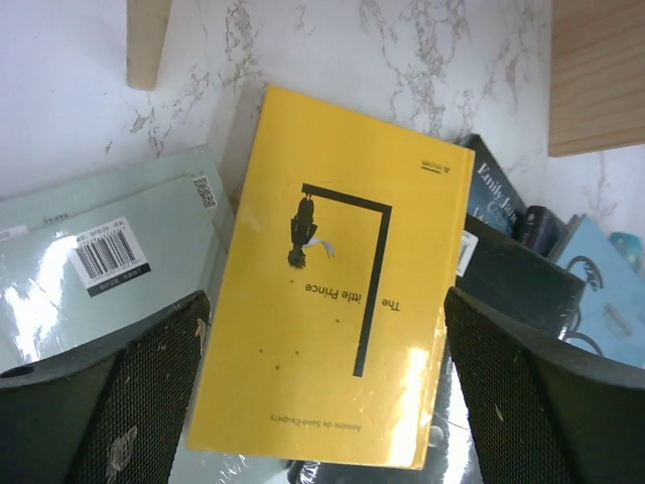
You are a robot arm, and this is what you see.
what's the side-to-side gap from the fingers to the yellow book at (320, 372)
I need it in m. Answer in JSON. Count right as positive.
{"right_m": -0.003}

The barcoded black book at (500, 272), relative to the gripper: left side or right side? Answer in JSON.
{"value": "right"}

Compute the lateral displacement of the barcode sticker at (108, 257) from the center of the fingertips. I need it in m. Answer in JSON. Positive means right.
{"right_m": -0.117}

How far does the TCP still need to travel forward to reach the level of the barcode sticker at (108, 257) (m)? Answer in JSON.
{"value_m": 0.048}

